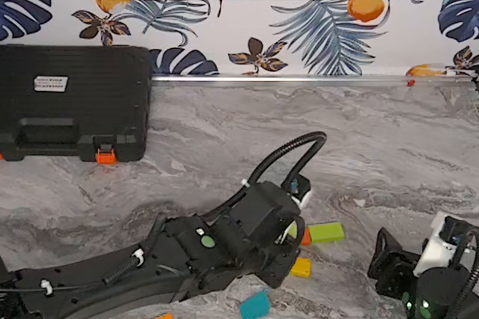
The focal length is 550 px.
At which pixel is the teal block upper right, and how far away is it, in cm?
(258, 306), 91.7 cm
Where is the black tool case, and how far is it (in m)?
(32, 103), 1.121 m
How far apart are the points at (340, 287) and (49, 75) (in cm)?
69.7
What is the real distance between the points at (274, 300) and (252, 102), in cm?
45.3
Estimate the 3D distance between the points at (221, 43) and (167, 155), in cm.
28.6
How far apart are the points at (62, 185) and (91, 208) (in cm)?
8.6
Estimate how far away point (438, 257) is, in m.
0.721
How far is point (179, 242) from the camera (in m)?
0.588
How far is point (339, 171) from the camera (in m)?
1.091
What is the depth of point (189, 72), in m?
1.288
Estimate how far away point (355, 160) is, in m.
1.111
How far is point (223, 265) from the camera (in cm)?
59.6
